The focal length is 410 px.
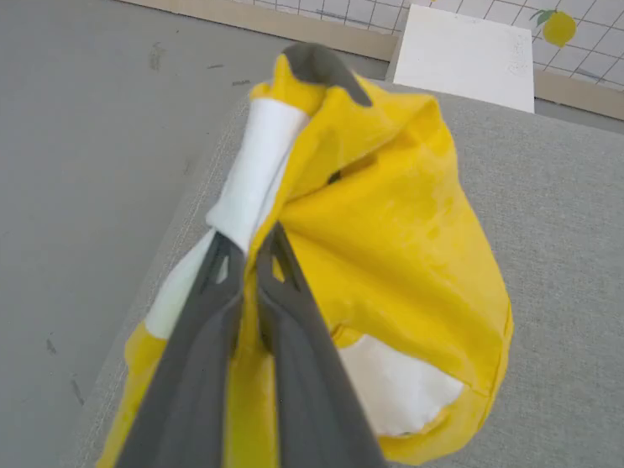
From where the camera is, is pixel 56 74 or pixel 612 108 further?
pixel 612 108

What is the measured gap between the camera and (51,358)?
55.1cm

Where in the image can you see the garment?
[395,249]

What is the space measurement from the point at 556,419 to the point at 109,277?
1.895 ft

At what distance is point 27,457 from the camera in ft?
1.63

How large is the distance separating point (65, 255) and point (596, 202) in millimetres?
672

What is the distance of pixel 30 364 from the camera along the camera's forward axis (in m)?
0.54

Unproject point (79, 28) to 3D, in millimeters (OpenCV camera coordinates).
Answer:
(-537, -480, 842)

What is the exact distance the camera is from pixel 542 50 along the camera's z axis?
0.81m

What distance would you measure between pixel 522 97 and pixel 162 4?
2.496 feet

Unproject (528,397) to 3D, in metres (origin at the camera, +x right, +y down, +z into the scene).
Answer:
(0.118, 0.090, 0.256)

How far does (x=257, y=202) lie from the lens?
9.7 cm

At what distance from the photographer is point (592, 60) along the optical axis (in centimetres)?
81.0

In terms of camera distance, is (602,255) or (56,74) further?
(56,74)

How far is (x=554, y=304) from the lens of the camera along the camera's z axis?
28.3 cm

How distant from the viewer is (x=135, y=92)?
0.78 meters

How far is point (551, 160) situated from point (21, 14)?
111.6 cm

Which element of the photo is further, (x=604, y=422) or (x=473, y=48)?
(x=473, y=48)
